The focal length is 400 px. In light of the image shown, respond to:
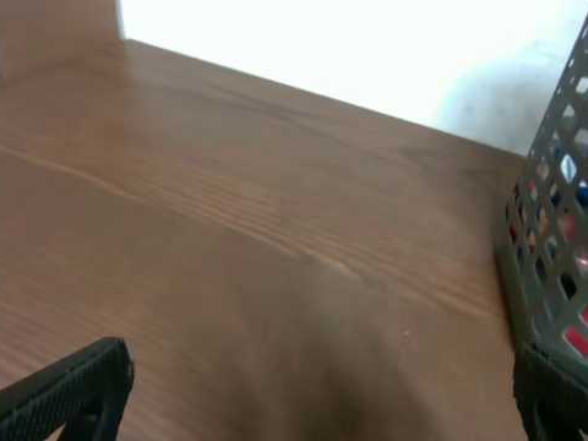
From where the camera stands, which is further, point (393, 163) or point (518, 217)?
point (393, 163)

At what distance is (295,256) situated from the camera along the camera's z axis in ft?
1.22

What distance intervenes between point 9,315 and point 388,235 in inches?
12.80

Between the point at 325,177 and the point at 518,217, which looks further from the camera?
the point at 325,177

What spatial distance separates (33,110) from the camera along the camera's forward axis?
1.651ft

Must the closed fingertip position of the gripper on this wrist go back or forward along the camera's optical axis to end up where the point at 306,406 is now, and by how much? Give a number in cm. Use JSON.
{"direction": "forward", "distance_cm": 17.2}

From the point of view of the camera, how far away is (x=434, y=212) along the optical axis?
448 millimetres

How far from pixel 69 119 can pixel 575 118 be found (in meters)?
0.53

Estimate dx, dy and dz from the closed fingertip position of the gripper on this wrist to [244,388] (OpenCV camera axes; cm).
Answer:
(-3.9, 8.0, 17.7)

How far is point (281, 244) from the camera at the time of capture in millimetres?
380

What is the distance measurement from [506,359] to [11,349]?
14.31 inches

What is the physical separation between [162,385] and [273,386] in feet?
0.24

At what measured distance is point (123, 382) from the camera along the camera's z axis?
97mm

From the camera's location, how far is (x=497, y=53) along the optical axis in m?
0.52

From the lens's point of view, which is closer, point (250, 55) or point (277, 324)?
point (277, 324)

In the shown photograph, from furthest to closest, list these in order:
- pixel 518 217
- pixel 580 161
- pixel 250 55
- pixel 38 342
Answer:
pixel 250 55
pixel 518 217
pixel 38 342
pixel 580 161

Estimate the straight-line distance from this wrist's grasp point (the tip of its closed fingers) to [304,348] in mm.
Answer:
214

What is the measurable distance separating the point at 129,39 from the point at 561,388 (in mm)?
807

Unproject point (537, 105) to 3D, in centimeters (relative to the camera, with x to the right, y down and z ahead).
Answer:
(34.7, -16.3, 54.0)

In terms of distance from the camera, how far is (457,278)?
14.66 inches

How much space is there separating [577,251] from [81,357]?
27.6cm

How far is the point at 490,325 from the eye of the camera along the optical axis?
0.34m

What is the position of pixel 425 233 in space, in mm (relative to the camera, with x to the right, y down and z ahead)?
(141, 14, 418)

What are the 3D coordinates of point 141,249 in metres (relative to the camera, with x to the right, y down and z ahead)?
(-0.132, 0.025, 0.357)

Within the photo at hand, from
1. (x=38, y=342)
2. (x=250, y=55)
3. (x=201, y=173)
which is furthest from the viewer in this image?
(x=250, y=55)

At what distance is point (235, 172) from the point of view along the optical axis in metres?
0.46

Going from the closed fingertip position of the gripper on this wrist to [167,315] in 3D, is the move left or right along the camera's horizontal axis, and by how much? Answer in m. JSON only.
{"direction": "left", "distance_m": 0.102}
